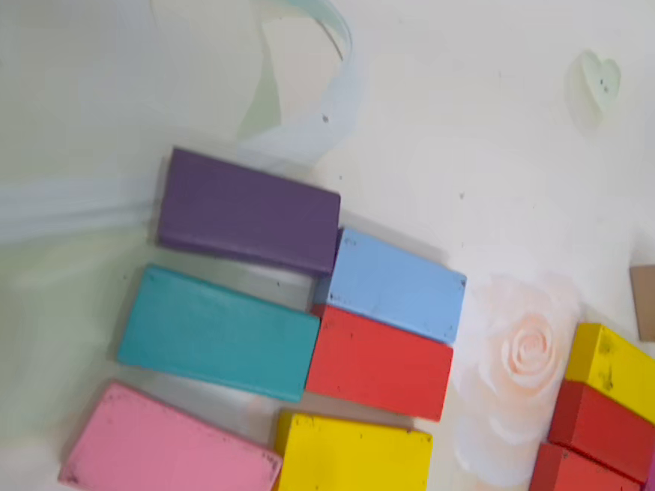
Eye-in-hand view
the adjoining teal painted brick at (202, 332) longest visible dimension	5.8 centimeters
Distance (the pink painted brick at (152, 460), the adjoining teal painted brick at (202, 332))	3.9 centimeters
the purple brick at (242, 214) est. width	2.9 centimeters
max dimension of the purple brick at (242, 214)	5.9 centimeters
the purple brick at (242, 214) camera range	17.2 centimeters
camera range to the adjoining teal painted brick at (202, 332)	16.2 centimeters
